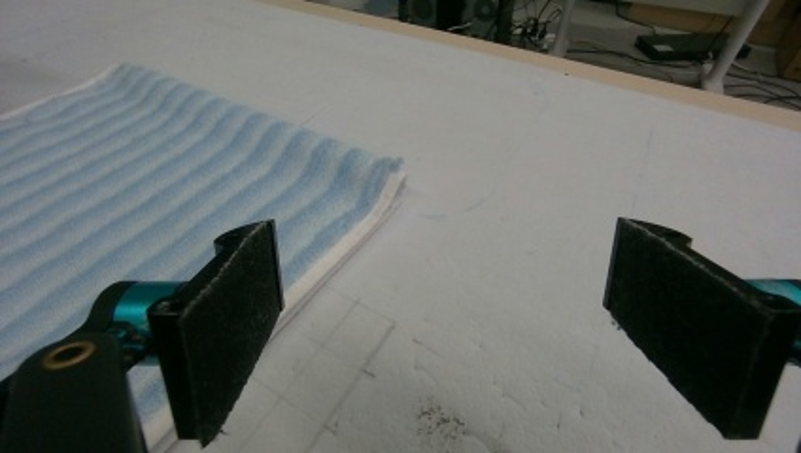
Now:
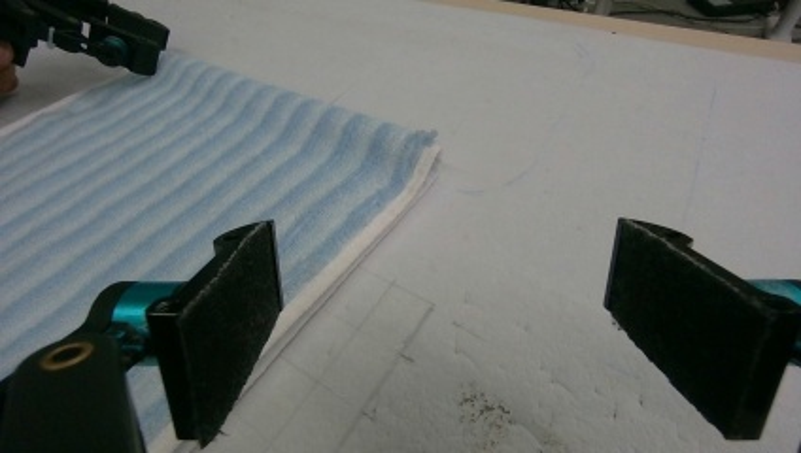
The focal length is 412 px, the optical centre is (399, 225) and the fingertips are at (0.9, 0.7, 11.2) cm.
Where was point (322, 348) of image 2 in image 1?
[286, 364]
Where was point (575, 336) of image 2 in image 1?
[525, 353]
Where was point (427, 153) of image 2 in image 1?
[393, 179]
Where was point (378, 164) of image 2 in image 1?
[346, 187]
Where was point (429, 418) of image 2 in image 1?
[389, 430]
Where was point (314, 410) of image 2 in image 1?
[277, 424]
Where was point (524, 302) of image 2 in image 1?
[479, 321]
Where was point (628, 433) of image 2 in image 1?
[569, 441]
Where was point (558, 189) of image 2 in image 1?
[513, 216]
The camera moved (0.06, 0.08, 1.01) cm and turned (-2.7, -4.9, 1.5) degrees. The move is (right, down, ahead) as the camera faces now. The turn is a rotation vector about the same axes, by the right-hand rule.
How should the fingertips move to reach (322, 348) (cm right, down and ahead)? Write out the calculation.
In image 1: (286, 364)
Lens distortion: small
Corrected for the turn = (286, 364) rotated by (2.7, 4.9, -1.5) degrees = (328, 343)
Shift in x = 328 - 322 = 6 px, too small to triangulate
Depth ~ 15.4 cm
Right of the camera = (x - centre x) * depth / focal length = (322 - 399) * 15.4 / 412 = -2.9 cm
Down from the camera = (y - centre y) * depth / focal length = (348 - 225) * 15.4 / 412 = 4.6 cm
Offset = (right, down, depth) - fingertips = (-2.9, 4.6, 15.4) - (0.9, 0.7, 11.2) = (-3.8, 3.9, 4.2) cm
Between the fingers? no
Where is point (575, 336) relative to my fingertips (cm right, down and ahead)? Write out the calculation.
In image 1: (525, 353)
Lens distortion: small
Corrected for the turn = (525, 353) rotated by (2.7, 4.9, -1.5) degrees = (566, 332)
Shift in x = 566 - 575 = -9 px, too small to triangulate
Depth ~ 14.9 cm
Right of the camera = (x - centre x) * depth / focal length = (575 - 399) * 14.9 / 412 = 6.4 cm
Down from the camera = (y - centre y) * depth / focal length = (336 - 225) * 14.9 / 412 = 4.0 cm
Offset = (right, down, depth) - fingertips = (6.4, 4.0, 14.9) - (0.9, 0.7, 11.2) = (5.5, 3.3, 3.7) cm
Between the fingers? no
